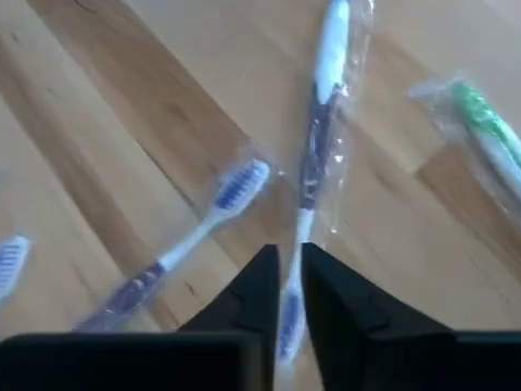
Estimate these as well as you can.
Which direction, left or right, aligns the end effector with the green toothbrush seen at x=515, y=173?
I'm going with right.
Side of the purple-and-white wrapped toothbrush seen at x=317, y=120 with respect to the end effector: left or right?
Pretty sure it's right.
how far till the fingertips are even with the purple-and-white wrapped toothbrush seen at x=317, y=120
The purple-and-white wrapped toothbrush seen at x=317, y=120: 2.9in.
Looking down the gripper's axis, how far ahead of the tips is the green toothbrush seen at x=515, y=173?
Approximately 1.7in.
